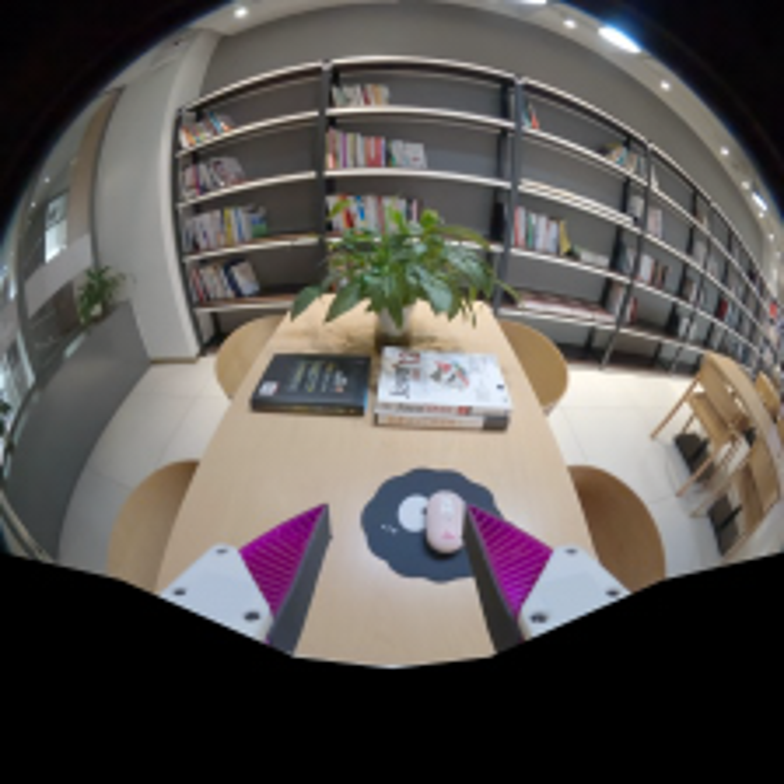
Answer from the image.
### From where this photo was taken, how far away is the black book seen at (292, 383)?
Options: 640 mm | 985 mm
640 mm

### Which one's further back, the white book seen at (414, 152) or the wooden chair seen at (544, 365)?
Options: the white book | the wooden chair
the white book

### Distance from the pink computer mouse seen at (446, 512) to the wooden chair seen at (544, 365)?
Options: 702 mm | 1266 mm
702 mm

